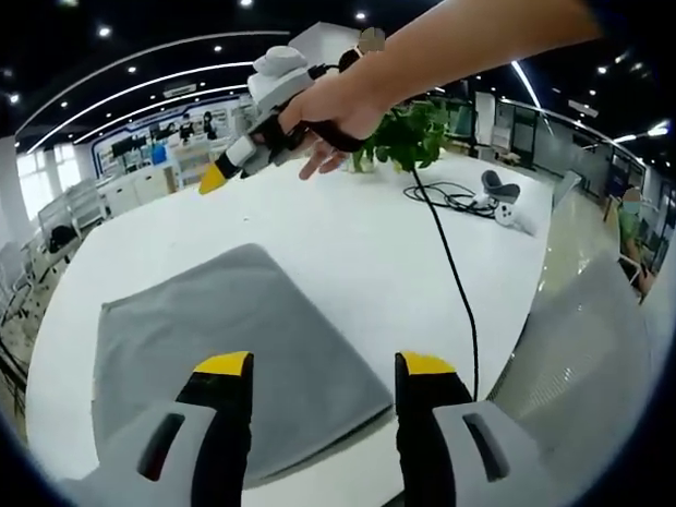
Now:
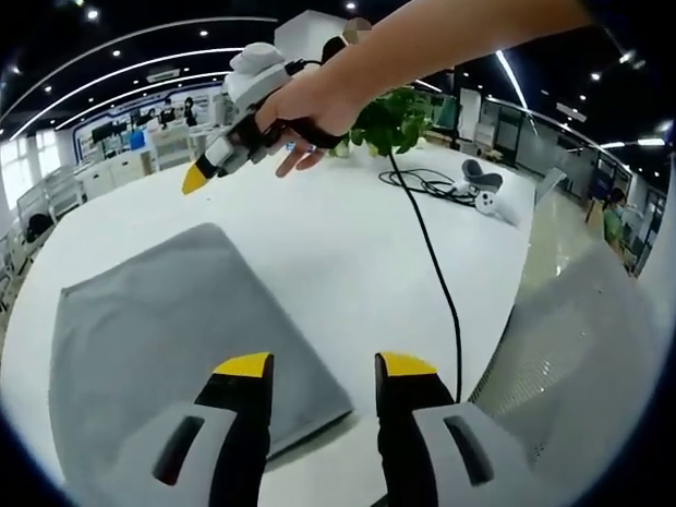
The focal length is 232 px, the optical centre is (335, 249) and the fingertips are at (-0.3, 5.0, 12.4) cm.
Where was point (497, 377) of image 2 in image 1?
[514, 378]
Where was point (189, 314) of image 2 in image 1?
[241, 328]
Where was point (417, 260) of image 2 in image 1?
[440, 273]
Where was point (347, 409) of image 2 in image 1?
[385, 406]
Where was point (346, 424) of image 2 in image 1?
[384, 419]
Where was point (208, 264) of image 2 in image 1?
[254, 281]
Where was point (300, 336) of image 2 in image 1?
[345, 345]
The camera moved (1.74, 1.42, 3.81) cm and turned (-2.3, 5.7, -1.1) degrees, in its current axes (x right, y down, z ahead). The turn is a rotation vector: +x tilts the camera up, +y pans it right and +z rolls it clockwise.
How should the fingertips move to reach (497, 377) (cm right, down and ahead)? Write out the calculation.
Match in image 1: (514, 378)
Lens distortion: too large to triangulate
Estimated depth ≈ 16.4 cm
Right of the camera ≈ 16.4 cm
Down from the camera ≈ 13.0 cm
Offset = (right, down, depth) − fingertips = (16.4, 13.0, 16.4) − (-0.3, 5.0, 12.4) = (16.7, 8.0, 4.0) cm
Would closing now pinch that exact spot? no
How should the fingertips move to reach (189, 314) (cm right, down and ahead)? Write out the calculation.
Match in image 1: (241, 328)
Lens distortion: too large to triangulate
Estimated depth ≈ 21.1 cm
Right of the camera ≈ -16.2 cm
Down from the camera ≈ 7.2 cm
Offset = (right, down, depth) − fingertips = (-16.2, 7.2, 21.1) − (-0.3, 5.0, 12.4) = (-15.9, 2.2, 8.7) cm
Would closing now pinch that exact spot? no
